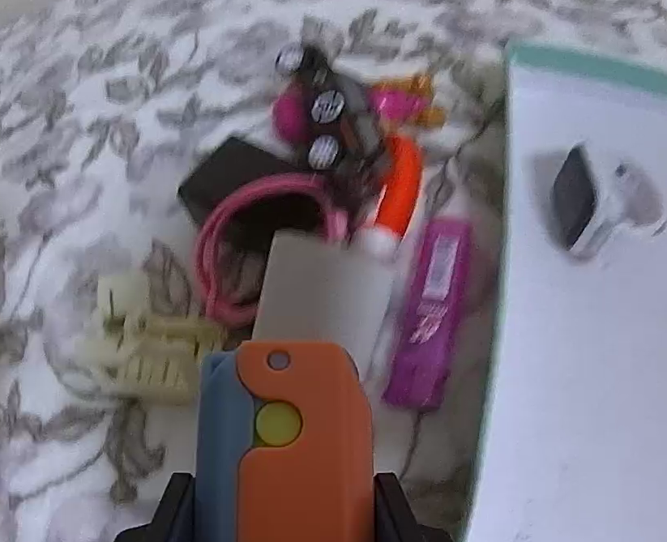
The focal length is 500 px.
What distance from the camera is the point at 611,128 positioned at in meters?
0.23

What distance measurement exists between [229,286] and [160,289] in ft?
0.11

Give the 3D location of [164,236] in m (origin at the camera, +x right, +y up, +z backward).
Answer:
(-0.083, 0.019, -0.237)

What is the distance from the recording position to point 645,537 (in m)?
0.13

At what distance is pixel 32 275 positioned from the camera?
244 millimetres

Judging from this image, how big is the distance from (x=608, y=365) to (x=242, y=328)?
0.14 m

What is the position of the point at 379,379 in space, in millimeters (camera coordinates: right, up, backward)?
(17, -40, -180)

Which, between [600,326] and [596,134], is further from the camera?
[596,134]

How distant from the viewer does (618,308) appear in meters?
0.18

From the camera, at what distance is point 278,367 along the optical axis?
0.373 feet

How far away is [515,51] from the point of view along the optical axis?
231 mm

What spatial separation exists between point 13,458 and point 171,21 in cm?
35.6

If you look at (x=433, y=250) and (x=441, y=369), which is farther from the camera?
(x=433, y=250)

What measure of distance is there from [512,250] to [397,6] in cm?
21.6

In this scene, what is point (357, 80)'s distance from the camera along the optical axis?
0.19 metres

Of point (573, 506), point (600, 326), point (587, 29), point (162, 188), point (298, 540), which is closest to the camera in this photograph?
point (298, 540)

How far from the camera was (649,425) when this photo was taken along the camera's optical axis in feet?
0.49

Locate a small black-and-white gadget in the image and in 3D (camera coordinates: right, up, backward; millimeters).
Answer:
(593, 206), at (96, 27, -166)
